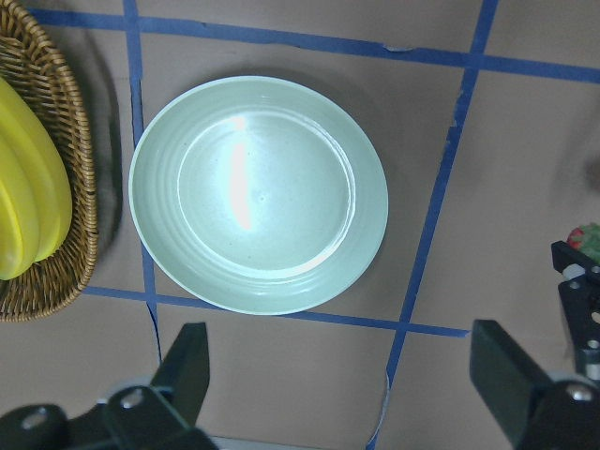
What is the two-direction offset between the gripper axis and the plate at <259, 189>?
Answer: left by 0.054 meters, then up by 0.026 meters
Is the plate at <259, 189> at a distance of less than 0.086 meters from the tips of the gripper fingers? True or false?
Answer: false
